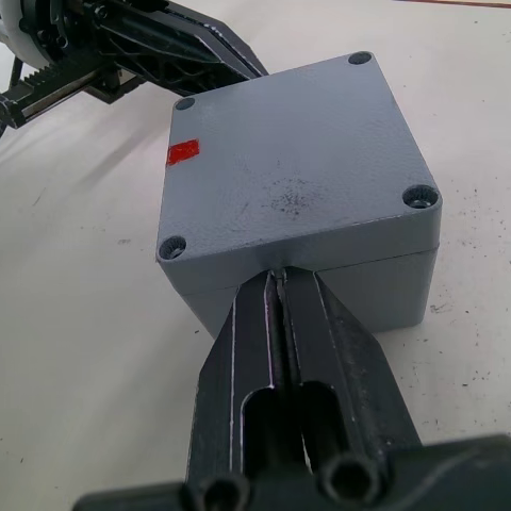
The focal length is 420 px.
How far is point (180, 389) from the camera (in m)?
0.140
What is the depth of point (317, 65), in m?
0.134
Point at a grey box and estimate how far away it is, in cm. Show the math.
Location: (296, 165)
Edge pixels: (163, 198), (436, 189)
Apparent span = √((436 − 163)² + (198 − 189)²) = 273 px
Actual span ≈ 6.7 cm
Distance from the camera = focal length × actual span / apparent span = 420 × 6.7 / 273 = 10.3 cm
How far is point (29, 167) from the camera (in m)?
0.228
